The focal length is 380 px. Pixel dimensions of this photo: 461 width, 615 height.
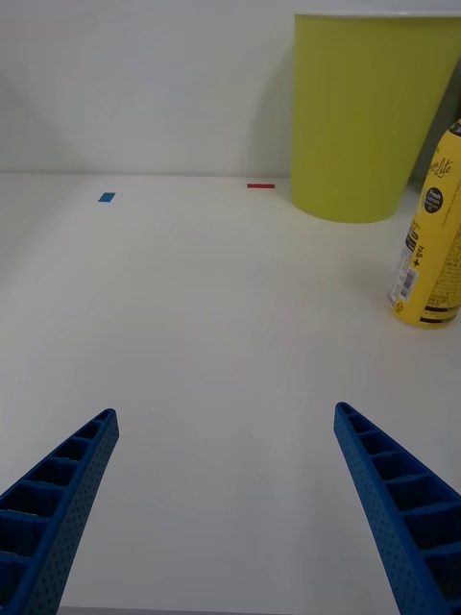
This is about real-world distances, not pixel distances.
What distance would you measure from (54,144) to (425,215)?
1.952ft

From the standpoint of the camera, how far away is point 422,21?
35.6 centimetres

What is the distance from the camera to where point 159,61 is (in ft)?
1.802

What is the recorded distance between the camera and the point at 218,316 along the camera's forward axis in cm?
36.1

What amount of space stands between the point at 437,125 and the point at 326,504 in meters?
0.613

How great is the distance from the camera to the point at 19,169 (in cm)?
66.0

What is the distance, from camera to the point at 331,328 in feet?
1.142

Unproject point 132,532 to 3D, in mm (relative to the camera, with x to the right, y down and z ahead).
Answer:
(-55, 127, 213)

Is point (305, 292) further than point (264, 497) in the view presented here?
Yes

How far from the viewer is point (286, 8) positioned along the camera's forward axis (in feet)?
1.667

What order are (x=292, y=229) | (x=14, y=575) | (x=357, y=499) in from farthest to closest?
1. (x=292, y=229)
2. (x=357, y=499)
3. (x=14, y=575)

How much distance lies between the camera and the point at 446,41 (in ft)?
1.231

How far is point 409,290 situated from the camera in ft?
1.101

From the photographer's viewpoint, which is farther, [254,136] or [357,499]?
[254,136]

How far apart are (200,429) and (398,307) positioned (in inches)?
8.53

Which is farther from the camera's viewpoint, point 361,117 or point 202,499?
point 361,117

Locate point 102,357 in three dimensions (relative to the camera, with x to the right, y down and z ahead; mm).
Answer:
(-108, 41, 319)

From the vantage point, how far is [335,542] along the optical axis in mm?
208

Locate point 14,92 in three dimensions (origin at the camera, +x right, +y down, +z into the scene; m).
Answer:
(-0.335, -0.339, 0.584)

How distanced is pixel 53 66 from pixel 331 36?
416 mm

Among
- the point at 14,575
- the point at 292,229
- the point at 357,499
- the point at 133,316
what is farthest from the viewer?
the point at 292,229

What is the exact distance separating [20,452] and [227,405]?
144mm

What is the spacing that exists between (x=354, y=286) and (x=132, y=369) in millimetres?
243
